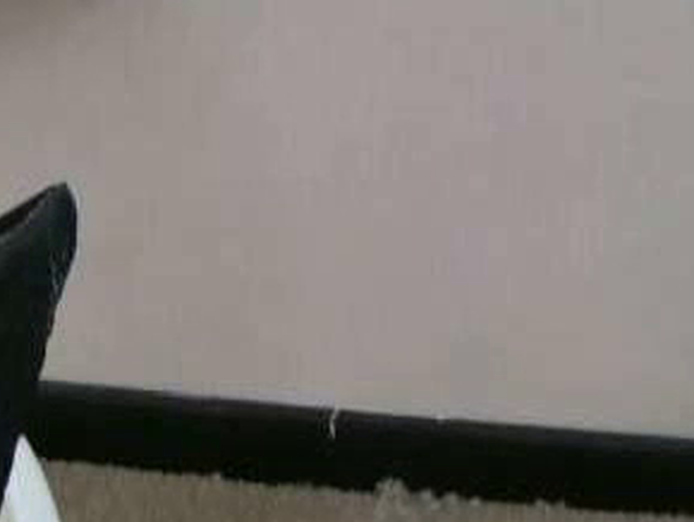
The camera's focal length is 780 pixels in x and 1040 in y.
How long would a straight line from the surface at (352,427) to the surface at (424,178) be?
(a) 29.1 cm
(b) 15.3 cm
b
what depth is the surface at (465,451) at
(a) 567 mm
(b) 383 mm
a
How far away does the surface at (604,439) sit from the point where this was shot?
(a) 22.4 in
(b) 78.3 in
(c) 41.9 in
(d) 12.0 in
a
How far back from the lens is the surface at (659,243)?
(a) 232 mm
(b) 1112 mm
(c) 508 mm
c
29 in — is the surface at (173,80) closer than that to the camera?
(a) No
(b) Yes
b
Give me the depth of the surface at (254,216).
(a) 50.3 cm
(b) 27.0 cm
a
